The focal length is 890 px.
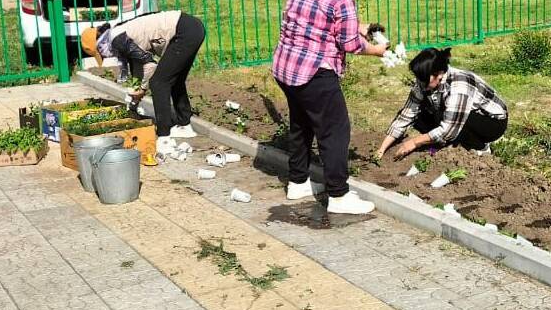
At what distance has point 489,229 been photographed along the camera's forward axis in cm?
485

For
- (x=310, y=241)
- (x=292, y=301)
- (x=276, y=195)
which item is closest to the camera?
(x=292, y=301)

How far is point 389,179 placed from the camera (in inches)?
238

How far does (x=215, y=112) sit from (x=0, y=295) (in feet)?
14.2

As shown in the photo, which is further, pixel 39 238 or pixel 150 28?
pixel 150 28

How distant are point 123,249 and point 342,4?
74.4 inches

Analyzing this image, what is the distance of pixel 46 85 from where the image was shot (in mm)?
11077

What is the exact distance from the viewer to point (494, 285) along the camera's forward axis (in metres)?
4.36

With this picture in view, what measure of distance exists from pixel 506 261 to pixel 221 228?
1775 mm

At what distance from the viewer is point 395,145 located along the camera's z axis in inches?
268

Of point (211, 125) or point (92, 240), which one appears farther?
point (211, 125)

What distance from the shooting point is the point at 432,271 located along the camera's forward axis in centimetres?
459

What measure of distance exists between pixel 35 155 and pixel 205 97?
2489mm

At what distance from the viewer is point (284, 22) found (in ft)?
17.4

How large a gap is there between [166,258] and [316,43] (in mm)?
1488

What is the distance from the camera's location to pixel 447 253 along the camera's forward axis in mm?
4817

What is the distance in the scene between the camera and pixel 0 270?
4.97 m

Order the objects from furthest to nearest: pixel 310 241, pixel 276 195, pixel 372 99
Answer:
pixel 372 99 > pixel 276 195 > pixel 310 241

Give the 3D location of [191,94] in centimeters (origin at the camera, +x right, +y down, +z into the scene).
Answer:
(-90, -66, 960)

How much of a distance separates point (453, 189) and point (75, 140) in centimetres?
287

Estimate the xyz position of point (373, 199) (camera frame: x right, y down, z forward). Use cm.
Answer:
(63, 28, 566)

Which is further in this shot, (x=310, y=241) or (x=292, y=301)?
(x=310, y=241)

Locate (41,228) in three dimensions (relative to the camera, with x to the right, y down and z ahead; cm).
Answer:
(-145, 45, 567)
